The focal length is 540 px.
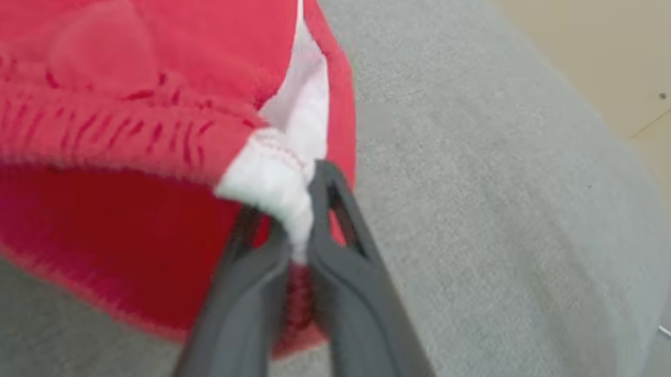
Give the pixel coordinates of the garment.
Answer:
[22,47]

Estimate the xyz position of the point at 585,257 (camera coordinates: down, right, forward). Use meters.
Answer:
(0.041, 0.151, 0.355)

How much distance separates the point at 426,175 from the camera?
0.28m

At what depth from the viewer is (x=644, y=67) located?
1.19m

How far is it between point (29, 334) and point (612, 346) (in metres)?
0.30

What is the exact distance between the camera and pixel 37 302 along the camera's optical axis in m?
0.14

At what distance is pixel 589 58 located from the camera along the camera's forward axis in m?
1.25

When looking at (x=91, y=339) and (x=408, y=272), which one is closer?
(x=91, y=339)

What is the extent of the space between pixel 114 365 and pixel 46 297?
2.5 cm

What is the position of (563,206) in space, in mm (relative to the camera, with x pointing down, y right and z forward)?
(10, 144, 367)

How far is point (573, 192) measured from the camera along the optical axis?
1.267ft

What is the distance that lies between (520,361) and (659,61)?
1145mm

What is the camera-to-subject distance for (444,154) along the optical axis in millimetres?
304

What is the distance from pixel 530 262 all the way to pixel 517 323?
0.05m

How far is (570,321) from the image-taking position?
0.31 meters

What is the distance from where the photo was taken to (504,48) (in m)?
0.48
